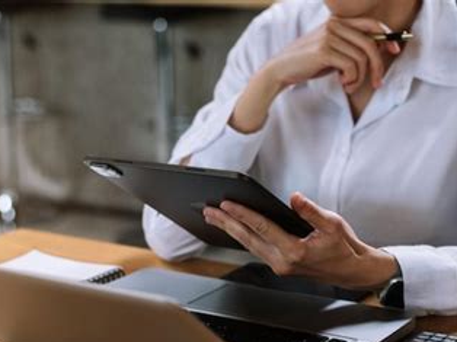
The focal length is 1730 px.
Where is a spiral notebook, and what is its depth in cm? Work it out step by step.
Position in the image: (64, 268)
Edges: (0, 264), (124, 275)
Apparent size = √((124 − 0)² + (275 − 264)²) = 124 px
True size ≈ 14.7 cm
Distance from the camera = focal length × true size ÷ apparent size = 1730 × 14.7 ÷ 124 = 205.1 cm
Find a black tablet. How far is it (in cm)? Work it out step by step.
Position in the image: (195, 195)
Edges: (85, 160), (312, 227)
Apparent size = √((312 − 85)² + (227 − 160)²) = 237 px
True size ≈ 25.4 cm
Distance from the camera = focal length × true size ÷ apparent size = 1730 × 25.4 ÷ 237 = 185.4 cm
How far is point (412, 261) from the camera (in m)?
1.93
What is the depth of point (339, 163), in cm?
221.3
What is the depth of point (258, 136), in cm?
223.2
